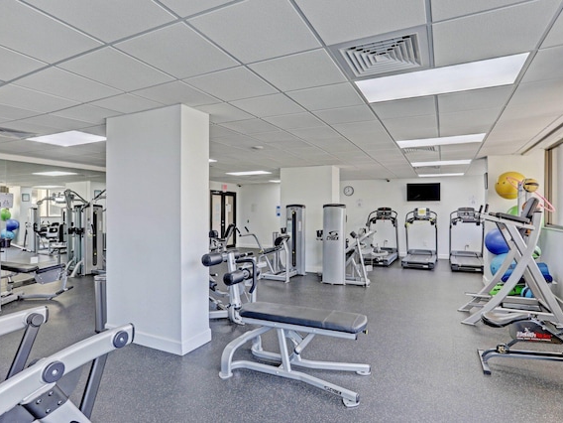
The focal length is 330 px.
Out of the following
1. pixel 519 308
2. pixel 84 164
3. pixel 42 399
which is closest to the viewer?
pixel 42 399

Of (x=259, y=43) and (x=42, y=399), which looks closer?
(x=42, y=399)

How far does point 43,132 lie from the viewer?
4.32 m

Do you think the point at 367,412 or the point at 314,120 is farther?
the point at 314,120

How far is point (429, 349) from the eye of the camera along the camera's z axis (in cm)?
331

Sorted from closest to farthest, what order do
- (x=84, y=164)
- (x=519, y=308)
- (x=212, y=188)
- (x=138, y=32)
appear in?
(x=138, y=32) < (x=519, y=308) < (x=84, y=164) < (x=212, y=188)

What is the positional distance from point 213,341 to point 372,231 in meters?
4.33

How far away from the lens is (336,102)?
3.08 metres

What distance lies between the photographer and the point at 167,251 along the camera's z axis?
10.7 ft

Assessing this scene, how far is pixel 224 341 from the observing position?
354cm

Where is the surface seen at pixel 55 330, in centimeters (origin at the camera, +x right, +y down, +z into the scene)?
(-259, 135, 389)

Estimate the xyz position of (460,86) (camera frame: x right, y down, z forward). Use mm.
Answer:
(1461, -1015, 2692)

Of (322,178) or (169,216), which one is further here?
(322,178)

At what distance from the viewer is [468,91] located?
275 cm

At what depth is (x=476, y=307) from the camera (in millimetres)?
4577

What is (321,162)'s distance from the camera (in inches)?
263

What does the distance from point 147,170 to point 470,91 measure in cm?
307

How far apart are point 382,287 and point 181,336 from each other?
12.9 feet

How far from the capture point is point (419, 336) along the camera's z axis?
3647mm

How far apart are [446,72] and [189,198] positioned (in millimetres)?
2463

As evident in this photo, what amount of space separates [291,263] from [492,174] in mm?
4173

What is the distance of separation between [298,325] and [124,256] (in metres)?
2.09

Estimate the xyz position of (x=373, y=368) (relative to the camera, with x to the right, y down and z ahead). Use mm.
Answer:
(798, 1367, 2888)
